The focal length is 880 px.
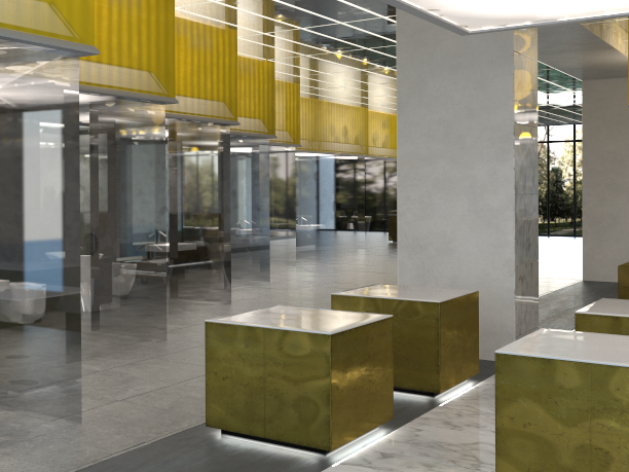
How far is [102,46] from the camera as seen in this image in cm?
1238

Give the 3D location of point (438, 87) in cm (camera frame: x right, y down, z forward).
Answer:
(173, -219, 1405)

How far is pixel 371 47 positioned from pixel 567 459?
53.4 feet

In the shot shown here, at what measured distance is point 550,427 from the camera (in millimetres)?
7588

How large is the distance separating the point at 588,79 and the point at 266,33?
1033 centimetres

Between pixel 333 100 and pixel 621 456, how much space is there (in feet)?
93.6

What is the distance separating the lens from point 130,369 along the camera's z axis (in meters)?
11.9

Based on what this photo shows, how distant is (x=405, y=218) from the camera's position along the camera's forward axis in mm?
14338

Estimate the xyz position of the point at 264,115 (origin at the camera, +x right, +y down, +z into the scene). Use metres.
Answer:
(-1.28, -3.17, 23.79)

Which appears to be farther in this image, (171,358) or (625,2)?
(171,358)

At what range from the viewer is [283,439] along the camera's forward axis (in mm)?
8508

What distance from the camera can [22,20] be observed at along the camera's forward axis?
783 centimetres

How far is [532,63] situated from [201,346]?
6.50 metres

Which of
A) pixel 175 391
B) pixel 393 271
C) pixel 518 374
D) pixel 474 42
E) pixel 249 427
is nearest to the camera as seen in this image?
pixel 518 374

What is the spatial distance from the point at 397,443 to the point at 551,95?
2921 cm

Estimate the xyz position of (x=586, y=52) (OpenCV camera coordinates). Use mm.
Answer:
(5543, -3957, 21363)

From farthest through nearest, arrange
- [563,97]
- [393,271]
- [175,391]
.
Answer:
[563,97]
[393,271]
[175,391]

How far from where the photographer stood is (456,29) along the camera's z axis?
33.3ft

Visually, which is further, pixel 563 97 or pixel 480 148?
pixel 563 97

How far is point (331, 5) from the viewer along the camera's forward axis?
17183 millimetres

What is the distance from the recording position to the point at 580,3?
9.23 meters

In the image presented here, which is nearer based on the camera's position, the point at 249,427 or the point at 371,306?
the point at 249,427

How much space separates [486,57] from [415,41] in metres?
1.03
